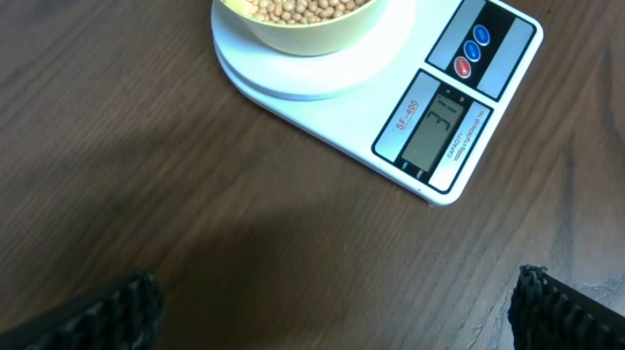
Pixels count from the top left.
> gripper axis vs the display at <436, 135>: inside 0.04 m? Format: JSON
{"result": false}
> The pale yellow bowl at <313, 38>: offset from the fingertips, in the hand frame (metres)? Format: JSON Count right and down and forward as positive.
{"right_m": -0.014, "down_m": -0.041, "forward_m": 0.151}
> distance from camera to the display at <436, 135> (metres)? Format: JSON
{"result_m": 0.240}
